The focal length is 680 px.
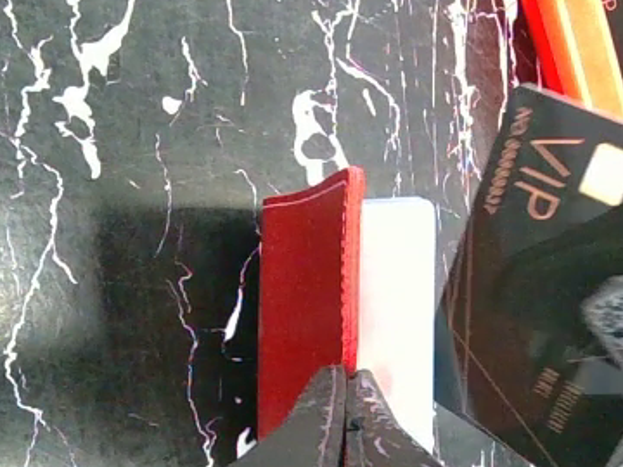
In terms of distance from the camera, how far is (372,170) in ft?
0.923

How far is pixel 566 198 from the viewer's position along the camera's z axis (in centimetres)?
14.2

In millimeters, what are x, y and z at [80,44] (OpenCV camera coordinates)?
(-67, -55, 206)

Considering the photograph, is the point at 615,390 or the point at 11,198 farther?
the point at 11,198

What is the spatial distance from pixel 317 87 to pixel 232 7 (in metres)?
0.043

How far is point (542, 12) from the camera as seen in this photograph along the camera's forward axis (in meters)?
0.328

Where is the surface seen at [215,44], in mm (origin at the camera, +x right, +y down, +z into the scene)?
(-32, -63, 236)

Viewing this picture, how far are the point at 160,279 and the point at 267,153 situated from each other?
6.2cm

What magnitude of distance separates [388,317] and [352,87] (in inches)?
5.79

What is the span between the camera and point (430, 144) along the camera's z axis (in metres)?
0.305

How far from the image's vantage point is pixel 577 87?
33.6cm

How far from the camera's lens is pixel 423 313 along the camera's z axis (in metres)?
0.157

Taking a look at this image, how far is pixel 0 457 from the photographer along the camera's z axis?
18.2cm

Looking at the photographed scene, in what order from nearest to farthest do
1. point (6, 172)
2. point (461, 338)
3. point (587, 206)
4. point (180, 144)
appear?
point (587, 206) → point (461, 338) → point (6, 172) → point (180, 144)

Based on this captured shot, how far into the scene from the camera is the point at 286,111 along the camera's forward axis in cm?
25.4

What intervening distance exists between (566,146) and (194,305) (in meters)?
0.131

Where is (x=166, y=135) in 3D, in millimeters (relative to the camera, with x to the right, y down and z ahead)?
(-46, -31, 222)

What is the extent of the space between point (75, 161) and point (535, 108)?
0.131 meters

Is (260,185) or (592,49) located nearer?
(260,185)

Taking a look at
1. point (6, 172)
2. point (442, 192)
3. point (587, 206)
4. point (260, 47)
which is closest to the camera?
point (587, 206)

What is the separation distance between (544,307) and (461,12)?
0.700ft

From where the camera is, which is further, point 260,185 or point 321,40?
point 321,40

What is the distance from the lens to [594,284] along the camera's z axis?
14.2 cm
